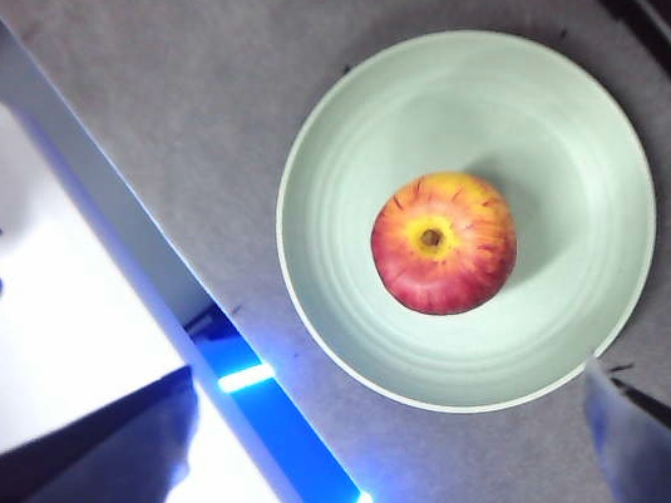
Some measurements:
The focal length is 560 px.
Query: Would the apple make it through a 13 centimeters-wide passage?
A) Yes B) No
Result: A
Query: Would the green plate make it through a 50 centimeters-wide passage?
A) Yes B) No
Result: A
Query: How far away does the apple sit from the point where this was shot?
A) 26 centimeters B) 16 centimeters C) 65 centimeters D) 41 centimeters
Result: A
